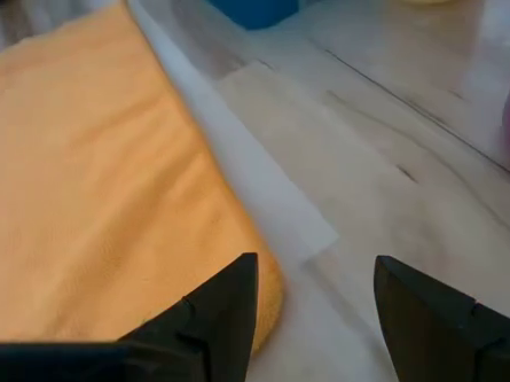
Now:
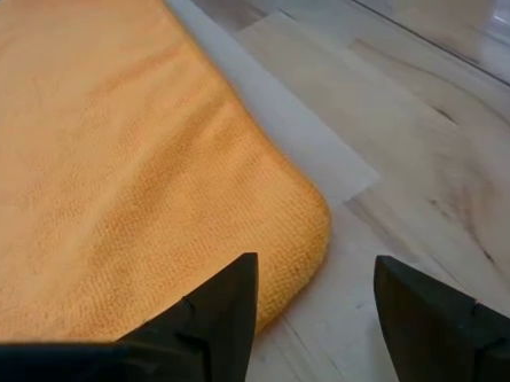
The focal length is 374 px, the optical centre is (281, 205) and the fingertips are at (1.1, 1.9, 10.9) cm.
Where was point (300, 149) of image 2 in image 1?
[265, 206]
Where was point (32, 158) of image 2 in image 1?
[14, 206]
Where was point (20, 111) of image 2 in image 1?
[7, 159]
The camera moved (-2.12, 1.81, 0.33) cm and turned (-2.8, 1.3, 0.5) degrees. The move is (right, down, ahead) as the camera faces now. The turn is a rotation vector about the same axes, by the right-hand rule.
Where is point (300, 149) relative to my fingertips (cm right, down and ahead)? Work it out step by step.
Match in image 1: (265, 206)
Lens distortion: small
Corrected for the turn = (265, 206) rotated by (2.8, -1.3, -0.5) degrees = (256, 188)
Shift in x = 256 - 300 = -44 px
Pixels from centre = 256 - 281 = -25 px
Depth = (focal length * move right - pixels from centre * move ahead) / shift = (374 * (-2.12) - (-25) * 0.33) / (-44) = (-792.88 - (-8.25)) / (-44) = -784.63 / (-44) = 17.8 cm
Right of the camera = (x - centre x) * depth / focal length = (300 - 281) * 17.8 / 374 = 0.9 cm
Down from the camera = (y - centre y) * depth / focal length = (149 - 205) * 17.8 / 374 = -2.7 cm
Offset = (right, down, depth) - fingertips = (0.9, -2.7, 17.8) - (1.1, 1.9, 10.9) = (-0.2, -4.6, 6.9) cm
Between the fingers? no
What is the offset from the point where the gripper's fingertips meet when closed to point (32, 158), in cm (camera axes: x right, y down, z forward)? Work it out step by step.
Match in image 1: (14, 206)
Lens distortion: small
Corrected for the turn = (14, 206) rotated by (2.8, -1.3, -0.5) degrees = (1, 190)
Shift in y = 190 - 158 = 32 px
Pixels from centre = 190 - 205 = -15 px
Depth = (focal length * move down - pixels from centre * move ahead) / shift = (374 * 1.81 - (-15) * 0.33) / 32 = (676.94 - (-4.95)) / 32 = 681.89 / 32 = 21.3 cm
Right of the camera = (x - centre x) * depth / focal length = (32 - 281) * 21.3 / 374 = -14.2 cm
Down from the camera = (y - centre y) * depth / focal length = (158 - 205) * 21.3 / 374 = -2.7 cm
Offset = (right, down, depth) - fingertips = (-14.2, -2.7, 21.3) - (1.1, 1.9, 10.9) = (-15.3, -4.6, 10.4) cm
Between the fingers? no
